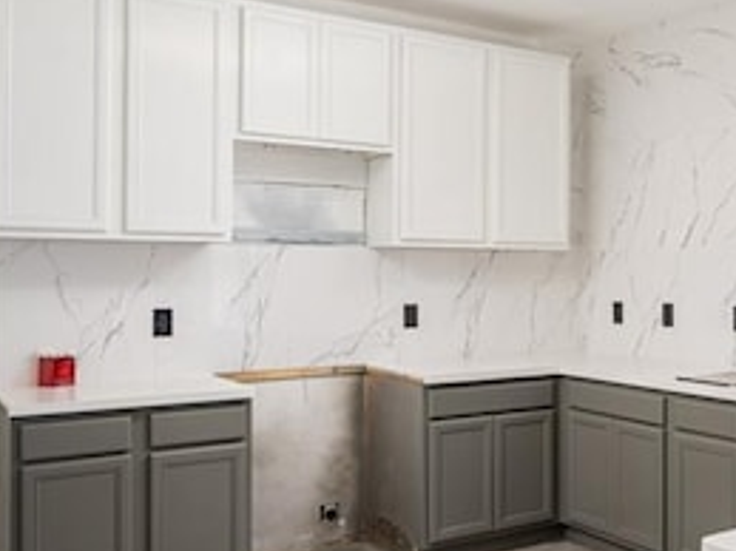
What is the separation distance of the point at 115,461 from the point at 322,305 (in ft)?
4.28

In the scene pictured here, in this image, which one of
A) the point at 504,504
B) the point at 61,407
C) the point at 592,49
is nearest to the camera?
the point at 61,407

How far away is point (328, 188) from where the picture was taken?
4.59 meters

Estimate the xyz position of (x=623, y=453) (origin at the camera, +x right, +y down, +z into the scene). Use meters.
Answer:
(1.11, 0.78, 3.95)

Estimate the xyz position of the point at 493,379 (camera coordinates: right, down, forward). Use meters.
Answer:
(0.57, 0.47, 4.20)

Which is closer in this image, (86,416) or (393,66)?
(86,416)

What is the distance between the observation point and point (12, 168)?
372 centimetres

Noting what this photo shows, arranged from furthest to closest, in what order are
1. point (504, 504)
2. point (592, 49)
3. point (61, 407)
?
point (592, 49), point (504, 504), point (61, 407)

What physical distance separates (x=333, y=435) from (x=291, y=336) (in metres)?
0.52

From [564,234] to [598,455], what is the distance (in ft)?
4.05

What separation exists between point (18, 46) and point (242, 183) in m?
1.06

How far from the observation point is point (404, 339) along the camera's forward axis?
15.6 ft

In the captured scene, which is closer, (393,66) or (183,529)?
(183,529)

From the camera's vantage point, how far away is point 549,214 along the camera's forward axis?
476cm

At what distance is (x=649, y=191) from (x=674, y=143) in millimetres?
296

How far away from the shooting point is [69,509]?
11.6 ft

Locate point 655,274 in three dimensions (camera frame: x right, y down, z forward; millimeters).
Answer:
(1456, -6, 4594)

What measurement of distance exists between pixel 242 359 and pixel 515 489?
53.5 inches

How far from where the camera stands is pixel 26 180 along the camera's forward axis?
374cm

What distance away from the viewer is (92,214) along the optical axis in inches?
151

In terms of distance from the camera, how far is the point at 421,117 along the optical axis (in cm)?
446

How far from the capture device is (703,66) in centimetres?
430
